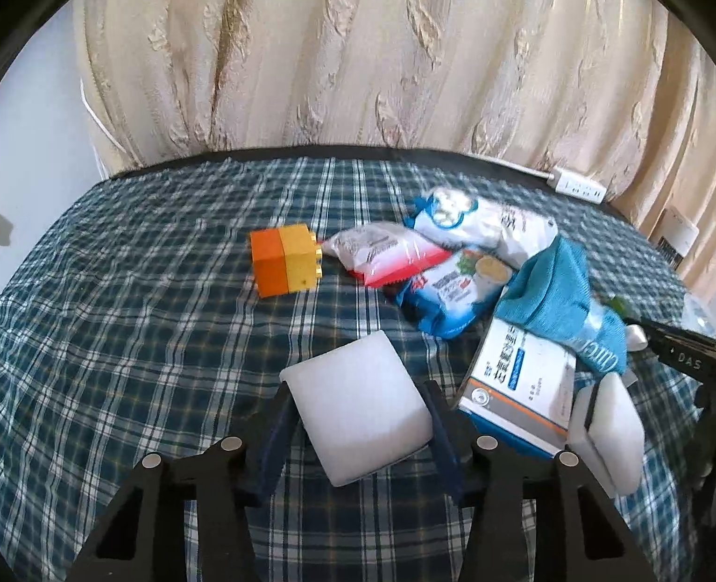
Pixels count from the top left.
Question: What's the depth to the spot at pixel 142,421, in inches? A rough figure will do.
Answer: The depth is 4 in.

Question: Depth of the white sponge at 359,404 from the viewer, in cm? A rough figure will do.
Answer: 9 cm, roughly.

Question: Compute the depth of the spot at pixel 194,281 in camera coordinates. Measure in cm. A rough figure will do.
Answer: 19 cm from the camera.

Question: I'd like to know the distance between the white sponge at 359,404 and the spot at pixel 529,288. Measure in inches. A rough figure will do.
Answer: That's roughly 4 in.

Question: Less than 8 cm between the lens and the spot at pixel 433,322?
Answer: No

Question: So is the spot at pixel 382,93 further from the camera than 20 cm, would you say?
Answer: Yes

